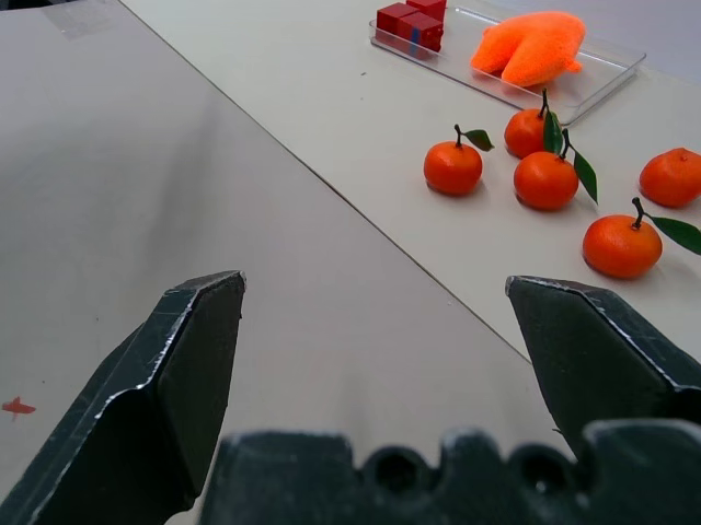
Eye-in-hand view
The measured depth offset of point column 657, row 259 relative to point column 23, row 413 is 4.3 centimeters.
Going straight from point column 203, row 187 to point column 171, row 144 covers 6.4 centimeters.
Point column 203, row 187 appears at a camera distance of 31.3 centimeters.
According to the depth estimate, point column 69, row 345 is 22.7 centimeters from the camera.
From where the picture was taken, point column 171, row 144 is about 34.7 centimeters away.
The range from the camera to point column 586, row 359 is 7.3 centimeters.
